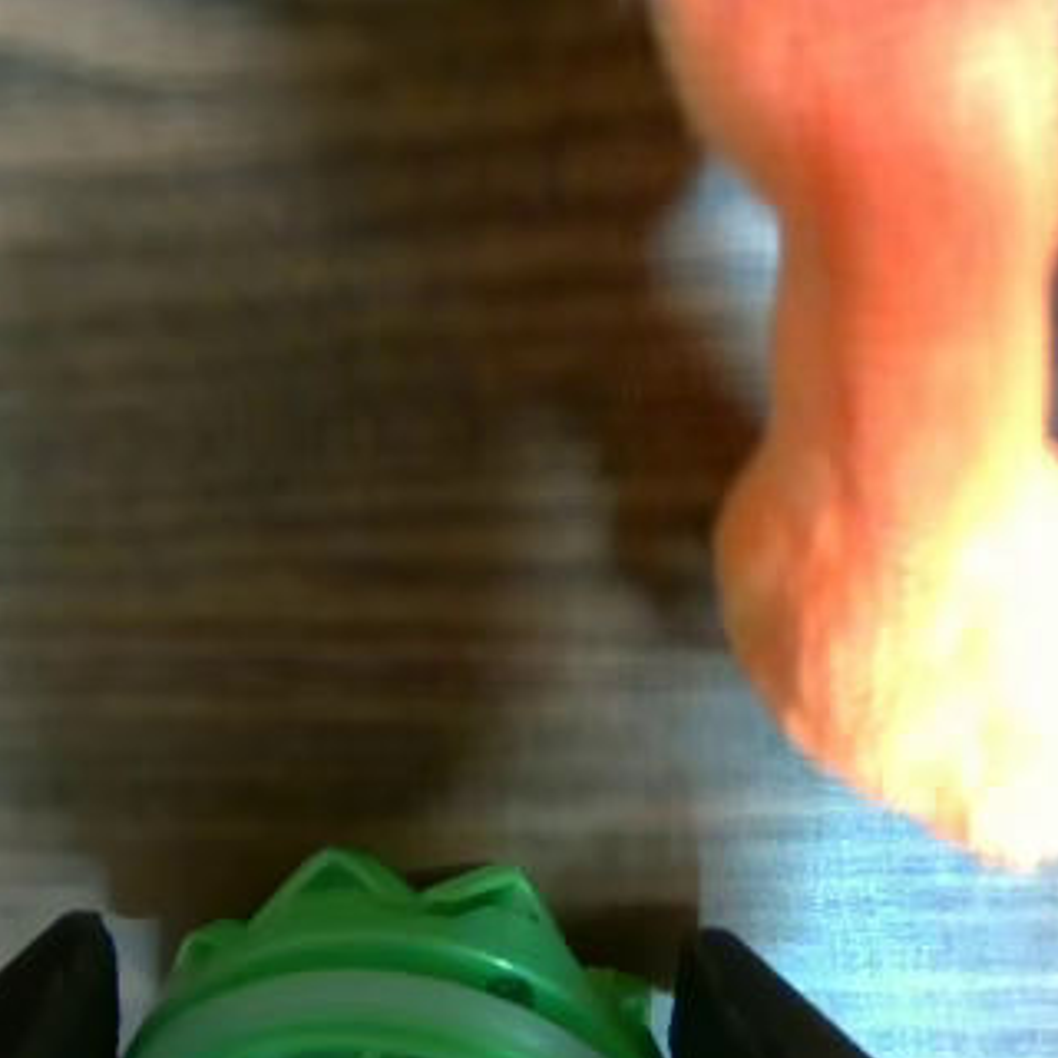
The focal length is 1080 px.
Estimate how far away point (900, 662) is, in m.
0.06
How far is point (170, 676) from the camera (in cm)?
9.7
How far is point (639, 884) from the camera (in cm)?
9.8
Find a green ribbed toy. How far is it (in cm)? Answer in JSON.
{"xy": [388, 1039], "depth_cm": 7.4}
